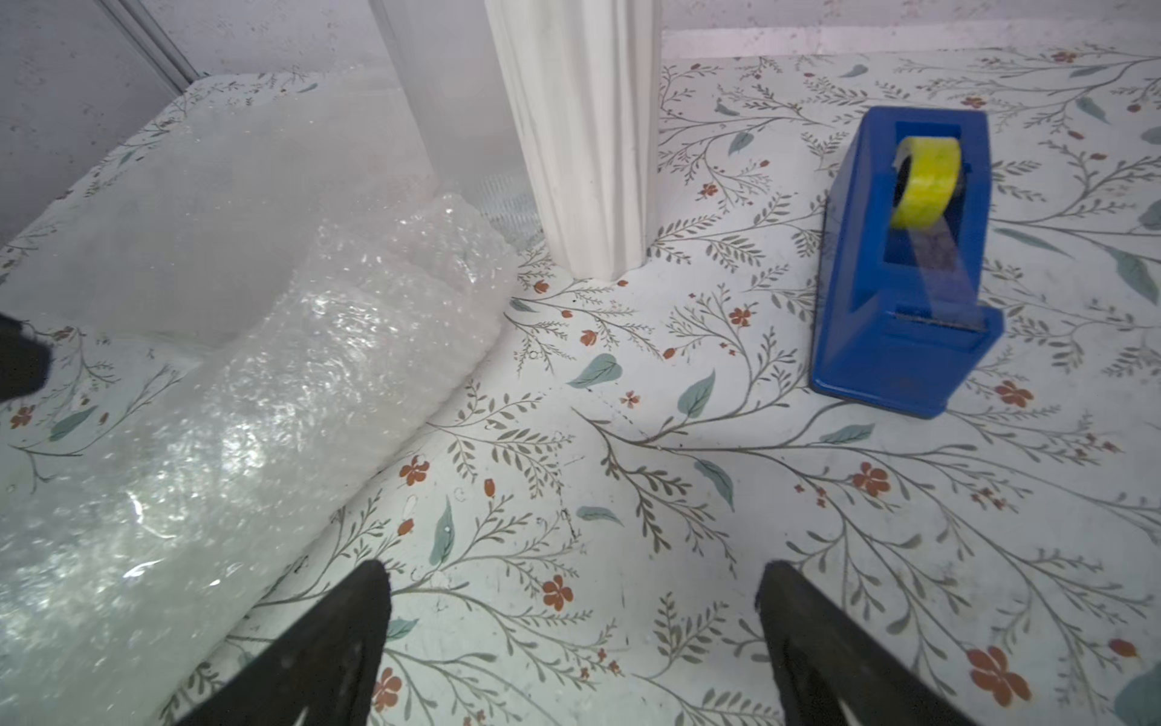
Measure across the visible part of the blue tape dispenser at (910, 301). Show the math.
Real size ≈ 15.8 cm
Endpoints: (902, 412), (925, 108)
Size in pixels = √((925 − 902)² + (412 − 108)²) = 305 px
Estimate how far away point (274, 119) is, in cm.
48.1
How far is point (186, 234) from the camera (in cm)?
39.3
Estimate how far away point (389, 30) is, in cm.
21.0
